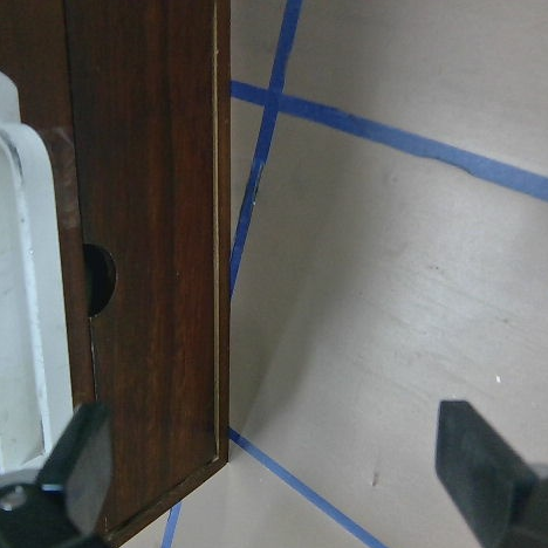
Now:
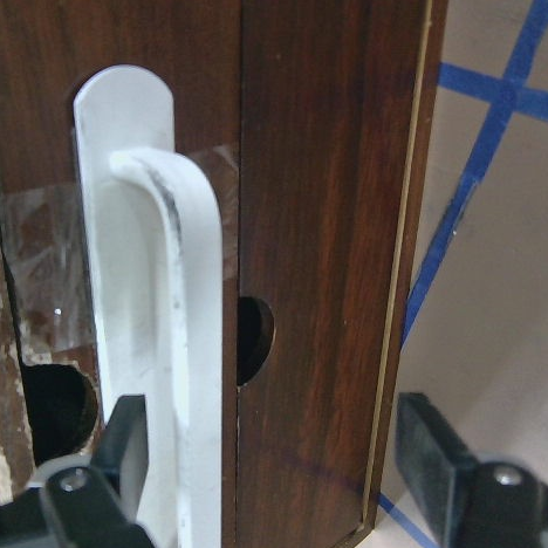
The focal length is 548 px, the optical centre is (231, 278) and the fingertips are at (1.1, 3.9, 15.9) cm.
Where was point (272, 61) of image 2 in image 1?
[93, 71]
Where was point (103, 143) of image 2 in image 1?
out of view
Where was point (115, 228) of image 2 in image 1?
out of view
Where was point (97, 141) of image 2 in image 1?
out of view
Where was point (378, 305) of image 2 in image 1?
[205, 261]
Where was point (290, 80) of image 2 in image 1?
[110, 85]
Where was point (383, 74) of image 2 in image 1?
[185, 86]
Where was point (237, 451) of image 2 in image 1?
[93, 372]
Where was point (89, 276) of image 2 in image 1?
out of view
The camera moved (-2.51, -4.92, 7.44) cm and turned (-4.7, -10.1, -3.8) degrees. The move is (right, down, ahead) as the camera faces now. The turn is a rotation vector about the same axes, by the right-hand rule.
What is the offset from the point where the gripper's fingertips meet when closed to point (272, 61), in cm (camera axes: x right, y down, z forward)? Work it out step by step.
In image 1: (93, 71)
Lens distortion: small
With the camera's turn undone = (93, 71) rotated by (4.7, 10.1, 3.8) degrees = (205, 18)
Shift in x = 205 - 272 = -67 px
Pixels from centre = 205 - 231 = -26 px
Depth = (focal length * move right - pixels from centre * move ahead) / shift = (548 * (-2.51) - (-26) * 7.44) / (-67) = (-1375.48 - (-193.44)) / (-67) = -1182.04 / (-67) = 17.6 cm
Right of the camera = (x - centre x) * depth / focal length = (272 - 231) * 17.6 / 548 = 1.3 cm
Down from the camera = (y - centre y) * depth / focal length = (61 - 278) * 17.6 / 548 = -7.0 cm
Offset = (right, down, depth) - fingertips = (1.3, -7.0, 17.6) - (1.1, 3.9, 15.9) = (0.2, -10.9, 1.7) cm
Between the fingers? no
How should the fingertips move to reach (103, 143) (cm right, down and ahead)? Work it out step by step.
In image 1: out of view, so can't triangulate
Depth by eye ~ 14.2 cm
Right of the camera = (x - centre x) * depth / focal length = (103 - 231) * 14.2 / 548 = -3.3 cm
Down from the camera = (y - centre y) * depth / focal length = (143 - 278) * 14.2 / 548 = -3.5 cm
Offset = (right, down, depth) - fingertips = (-3.3, -3.5, 14.2) - (1.1, 3.9, 15.9) = (-4.4, -7.4, -1.7) cm
Between the fingers? no
